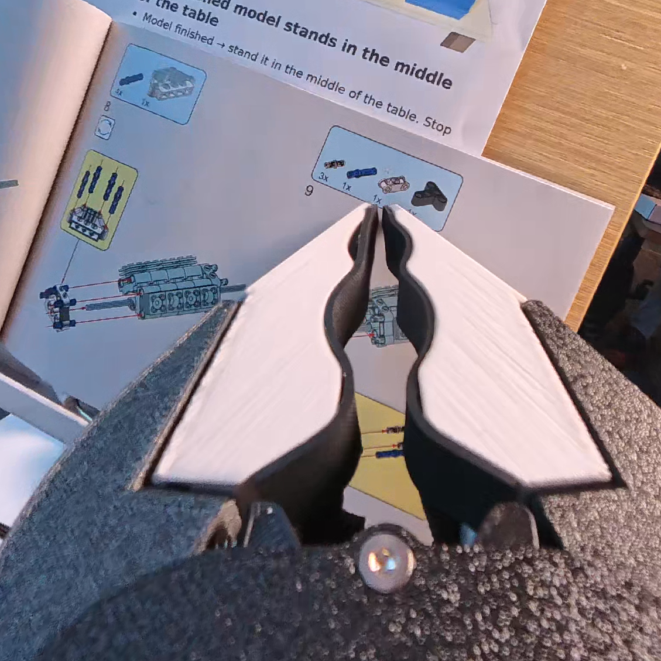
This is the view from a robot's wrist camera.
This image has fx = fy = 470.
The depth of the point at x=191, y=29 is 15.9 cm.
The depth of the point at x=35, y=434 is 35.9 cm.
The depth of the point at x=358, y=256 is 11.2 cm.
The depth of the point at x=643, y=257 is 226.4 cm.
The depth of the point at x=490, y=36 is 13.1 cm.
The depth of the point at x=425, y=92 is 13.9 cm.
